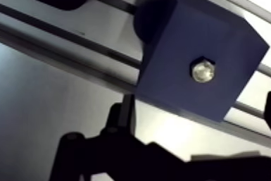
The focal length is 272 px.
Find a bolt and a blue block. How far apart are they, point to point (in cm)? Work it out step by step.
Bolt: pixel (202, 69), depth ≈ 19.0 cm
Blue block: pixel (174, 32), depth ≈ 18.0 cm
Difference in the image plane ≈ 3.3 cm
Depth difference = 19.0 - 18.0 = 1.0 cm
Distance = sqrt(difference in the image plane^2 + depth difference^2) = sqrt(3.3^2 + 1.0^2) = 3.4 cm
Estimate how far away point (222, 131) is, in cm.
29.4
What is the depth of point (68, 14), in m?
0.25
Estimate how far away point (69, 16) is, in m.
0.25
